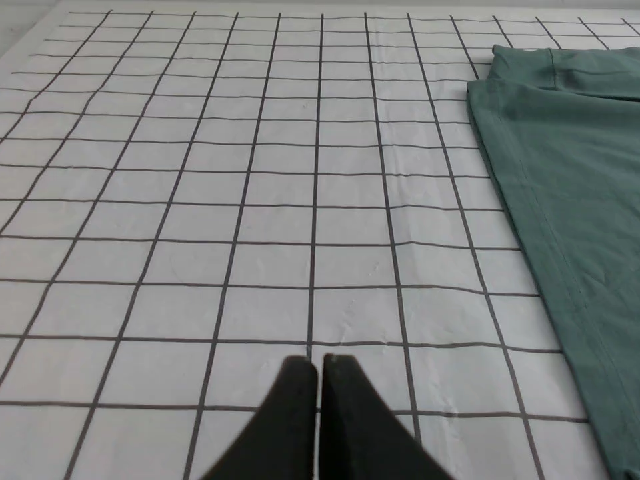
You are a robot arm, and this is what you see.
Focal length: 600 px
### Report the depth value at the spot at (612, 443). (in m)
0.258m

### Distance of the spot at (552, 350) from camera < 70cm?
yep

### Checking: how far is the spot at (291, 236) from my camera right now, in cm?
36.9cm

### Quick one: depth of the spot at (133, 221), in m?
0.379m

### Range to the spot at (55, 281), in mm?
333mm

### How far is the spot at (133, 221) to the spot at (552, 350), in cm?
25.4cm

